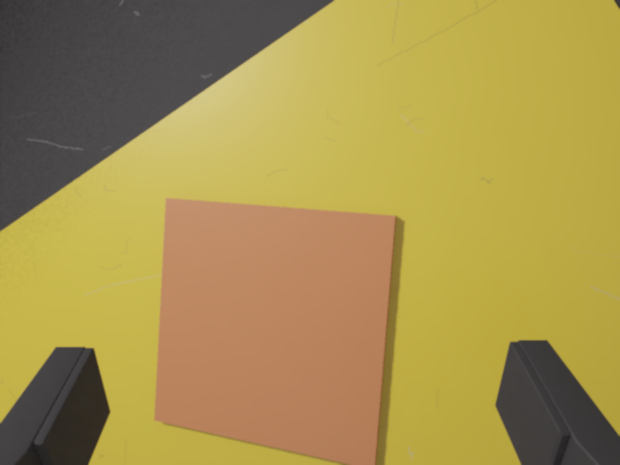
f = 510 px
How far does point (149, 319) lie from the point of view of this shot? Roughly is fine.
9 in
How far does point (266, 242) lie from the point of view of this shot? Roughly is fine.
9 in
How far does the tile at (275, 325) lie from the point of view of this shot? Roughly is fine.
9 in
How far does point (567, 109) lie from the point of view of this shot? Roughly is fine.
7 in
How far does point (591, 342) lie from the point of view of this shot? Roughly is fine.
7 in
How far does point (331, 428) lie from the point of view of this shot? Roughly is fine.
8 in
